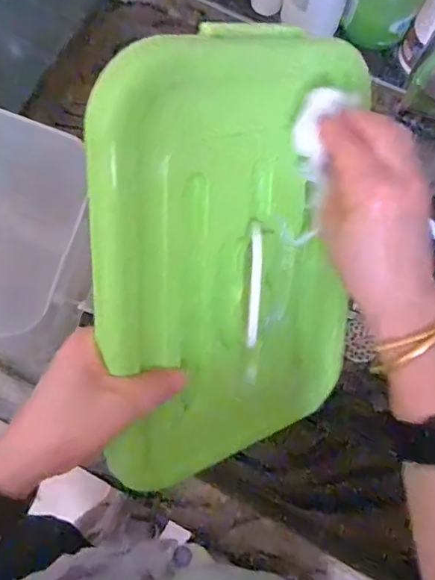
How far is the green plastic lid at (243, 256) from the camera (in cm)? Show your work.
Opposite edges: (205, 21), (202, 471)
Physical size ≈ 31.8 cm
Size in the image = sqrt((205 - 202)^2 + (471 - 21)^2) = 450 px
Focal length ≈ 510 px
Depth = focal length * physical size / size in the image = 510 * 31.8 / 450 = 36.0 cm
